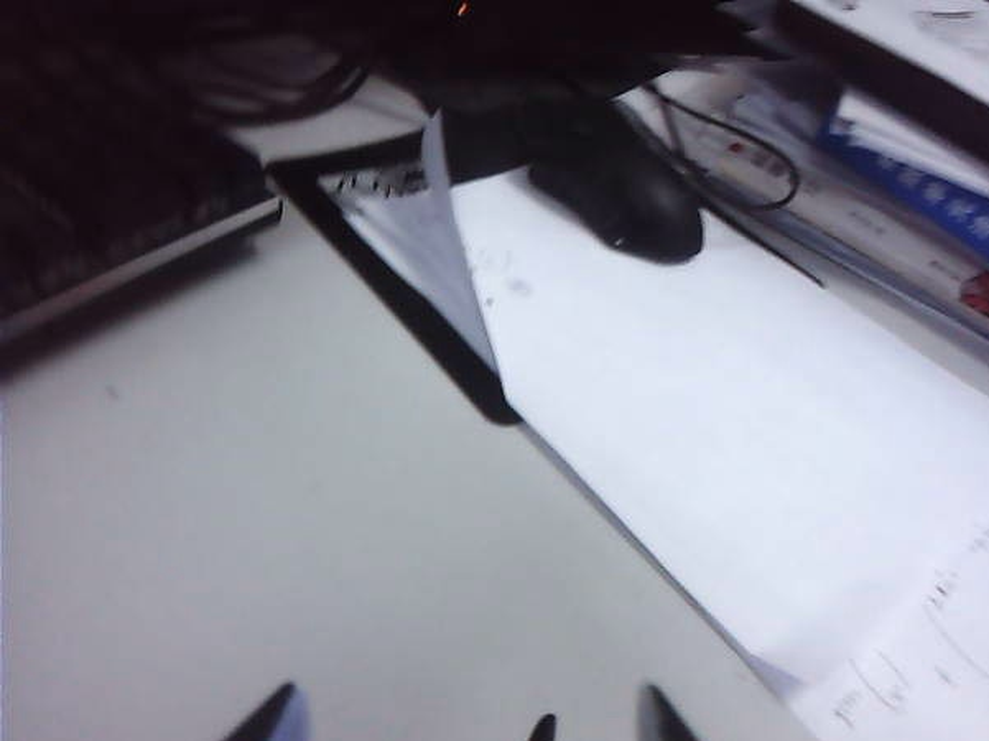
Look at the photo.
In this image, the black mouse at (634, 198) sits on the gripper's right.
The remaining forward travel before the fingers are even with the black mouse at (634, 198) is 34 cm.
